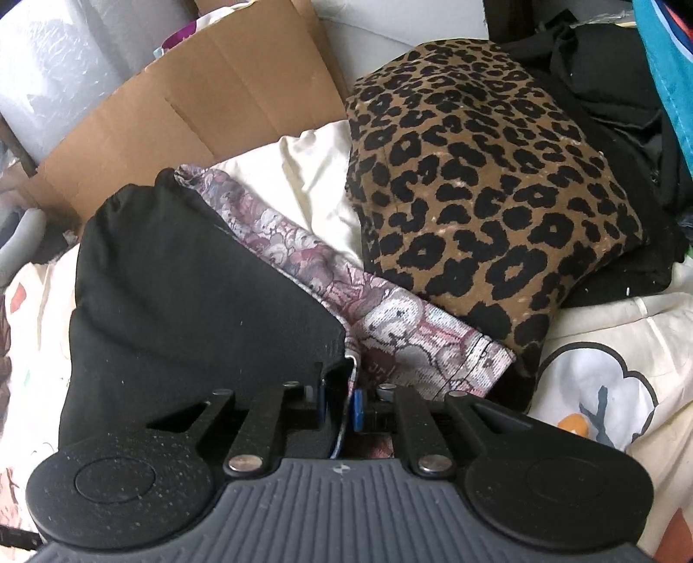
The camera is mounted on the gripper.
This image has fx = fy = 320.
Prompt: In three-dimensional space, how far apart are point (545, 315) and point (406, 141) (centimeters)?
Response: They're about 14.0 cm apart.

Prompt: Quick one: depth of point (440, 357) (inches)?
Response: It's roughly 5.9 in from the lens.

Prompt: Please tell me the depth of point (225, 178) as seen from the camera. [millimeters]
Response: That's 350 mm.

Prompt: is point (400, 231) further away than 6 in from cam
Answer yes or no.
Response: yes

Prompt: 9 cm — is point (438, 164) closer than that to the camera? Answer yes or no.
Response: no

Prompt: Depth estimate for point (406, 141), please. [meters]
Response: It's roughly 0.196 m from the lens.

